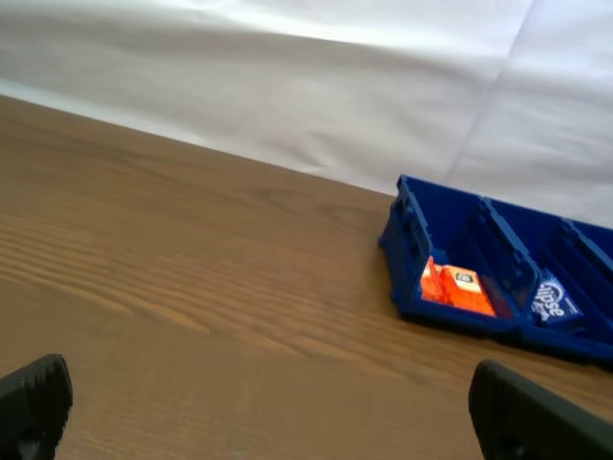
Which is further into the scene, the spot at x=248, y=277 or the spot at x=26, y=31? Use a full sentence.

Comparing how far the spot at x=248, y=277 and the spot at x=26, y=31 are from the camera, the farther is the spot at x=26, y=31.

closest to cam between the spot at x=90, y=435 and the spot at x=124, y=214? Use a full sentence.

Comparing the spot at x=90, y=435 with the spot at x=124, y=214, the nearer to the camera is the spot at x=90, y=435.

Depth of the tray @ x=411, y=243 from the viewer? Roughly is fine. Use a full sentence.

The range from the camera to the tray @ x=411, y=243 is 40 centimetres.

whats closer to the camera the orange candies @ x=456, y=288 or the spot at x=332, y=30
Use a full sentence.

Of the two, the orange candies @ x=456, y=288 and the spot at x=332, y=30, the one nearest the camera is the orange candies @ x=456, y=288.

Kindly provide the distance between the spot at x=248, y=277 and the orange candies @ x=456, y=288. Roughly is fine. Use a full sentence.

The distance of the spot at x=248, y=277 from the orange candies @ x=456, y=288 is about 19 centimetres.

